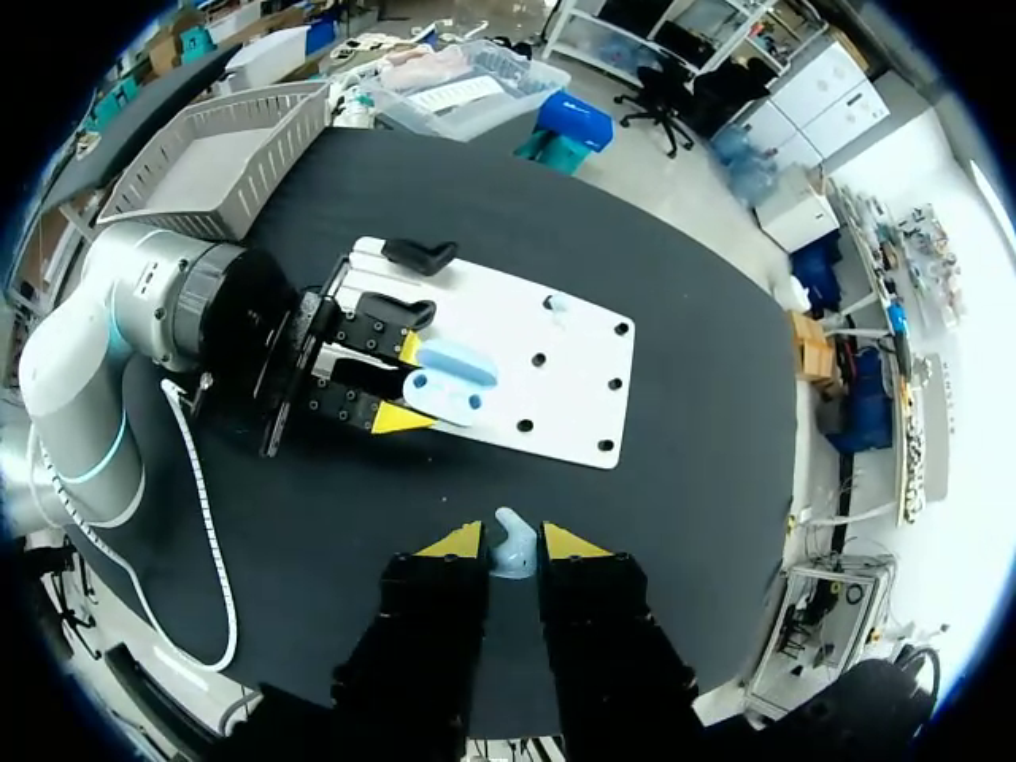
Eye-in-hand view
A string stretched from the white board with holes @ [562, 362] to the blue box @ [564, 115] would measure 114.4 cm.
